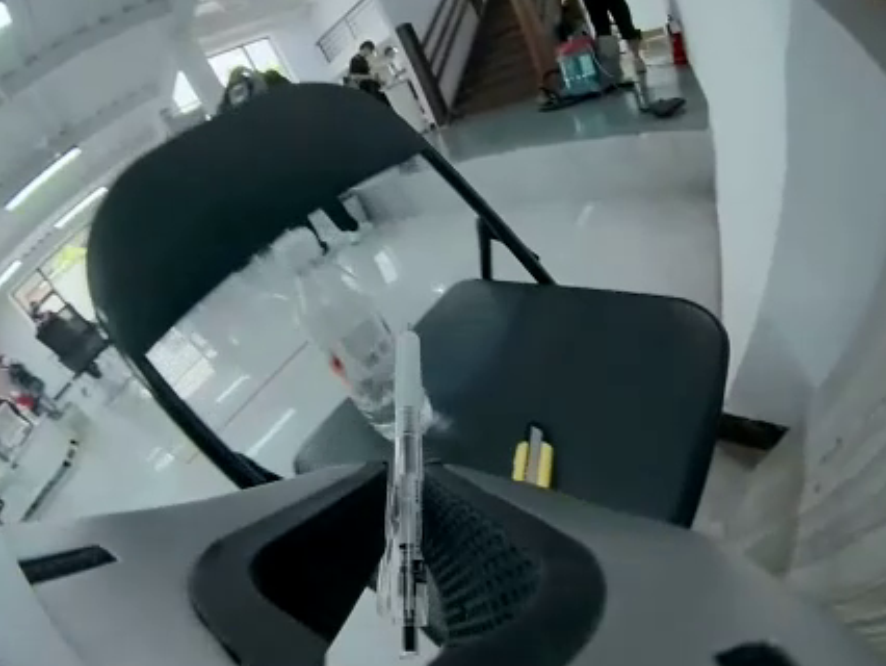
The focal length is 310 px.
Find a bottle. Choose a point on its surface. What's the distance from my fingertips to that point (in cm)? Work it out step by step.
Where the fingertips would meet: at (388, 453), depth ≈ 10.7 cm
Bottle: at (335, 311), depth ≈ 23.5 cm
Ahead = object depth - fingertip depth = 23.5 - 10.7 = 12.8 cm
Right of the fingertips ≈ -4.8 cm
Down from the fingertips ≈ -4.9 cm
Total distance = √(ahead² + right² + down²) = √(12.8² + (-4.8)² + (-4.9)²) = 14.5 cm
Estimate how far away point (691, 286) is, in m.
0.76
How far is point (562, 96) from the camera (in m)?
2.00
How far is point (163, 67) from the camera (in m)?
2.45
